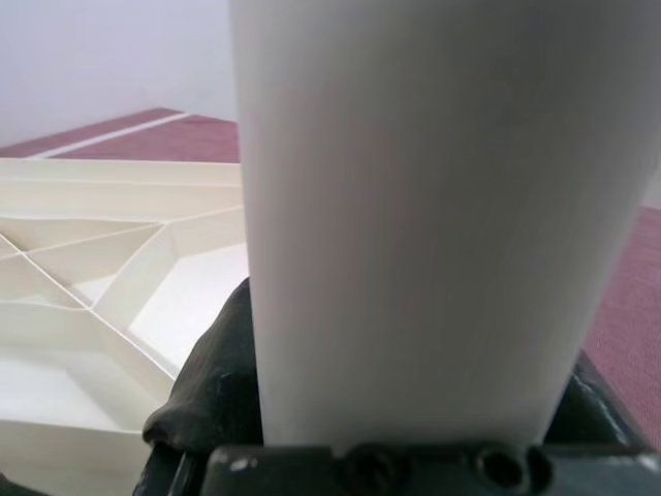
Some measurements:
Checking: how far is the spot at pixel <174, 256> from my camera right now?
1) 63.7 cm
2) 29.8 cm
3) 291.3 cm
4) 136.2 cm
2)
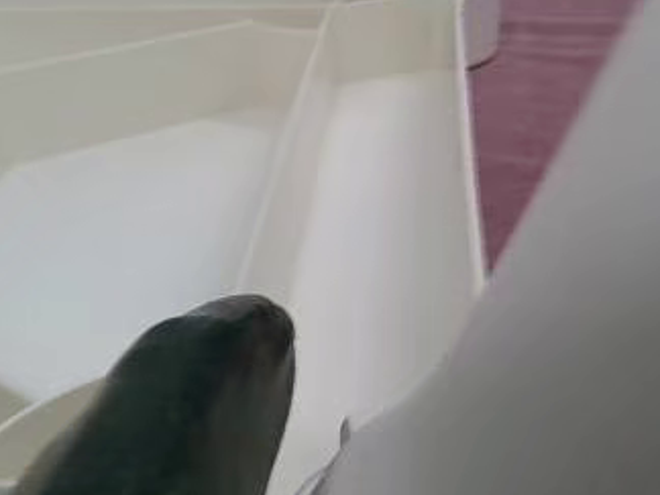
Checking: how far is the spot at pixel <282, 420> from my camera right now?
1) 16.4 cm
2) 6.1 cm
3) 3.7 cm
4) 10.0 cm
4)
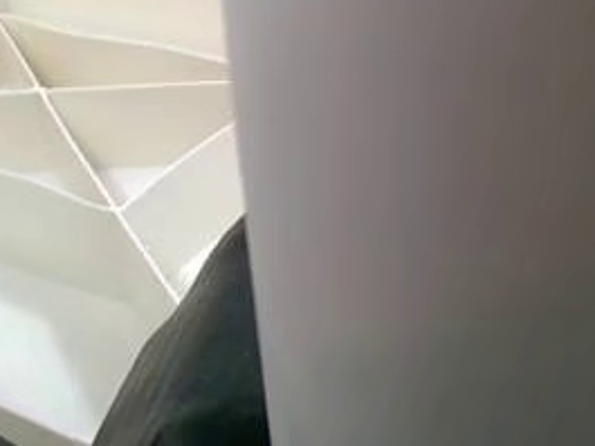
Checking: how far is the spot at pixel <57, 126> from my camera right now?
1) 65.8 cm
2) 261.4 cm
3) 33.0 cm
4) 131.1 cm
3)
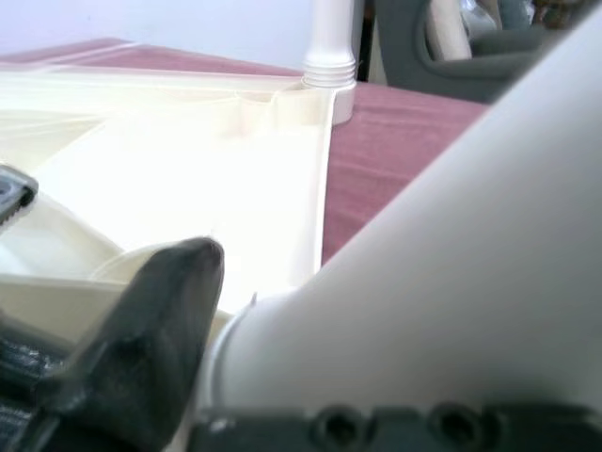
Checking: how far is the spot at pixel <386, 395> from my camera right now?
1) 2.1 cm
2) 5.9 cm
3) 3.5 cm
2)
